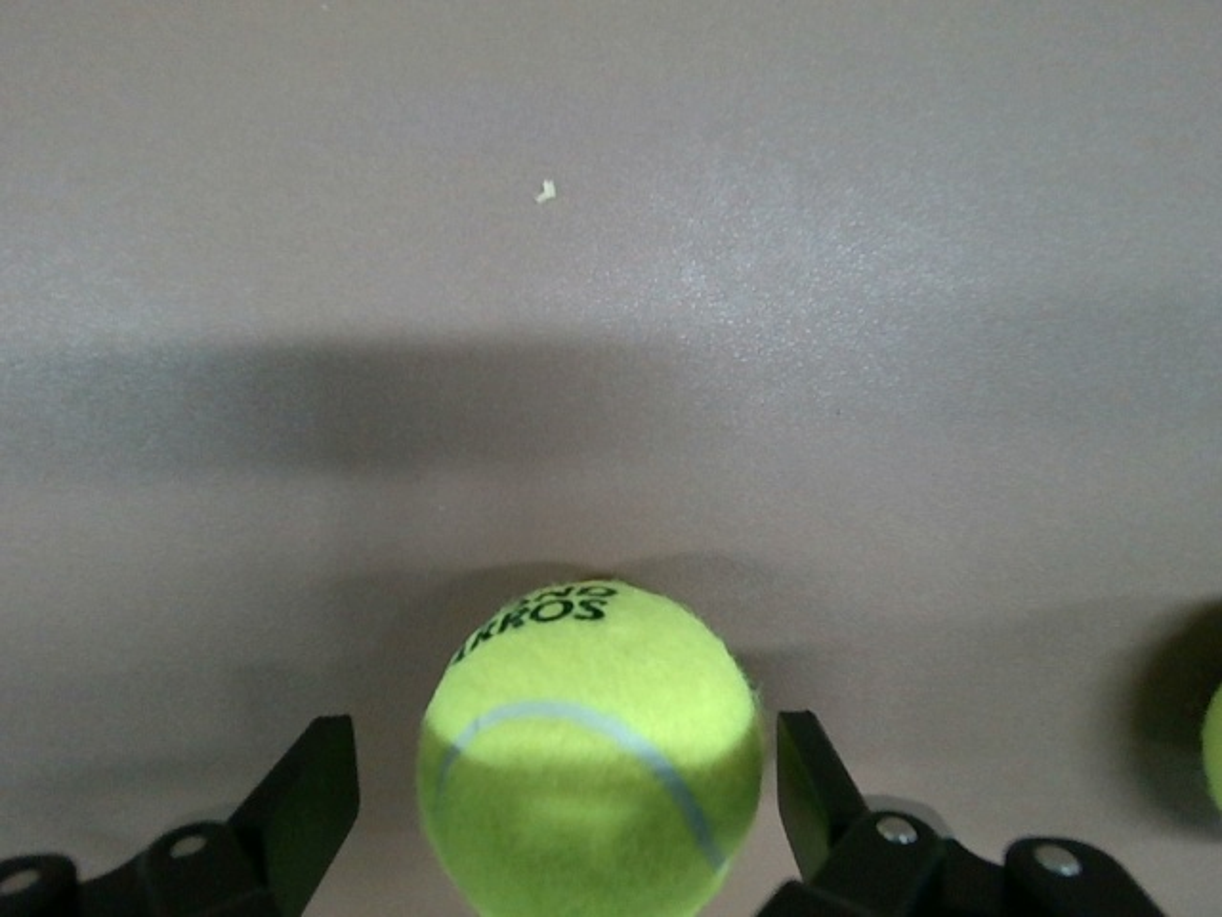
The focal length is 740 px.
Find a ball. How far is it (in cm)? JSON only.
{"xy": [592, 755], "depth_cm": 12.0}
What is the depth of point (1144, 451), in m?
0.171
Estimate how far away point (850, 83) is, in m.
0.157
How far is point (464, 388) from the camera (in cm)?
16.5
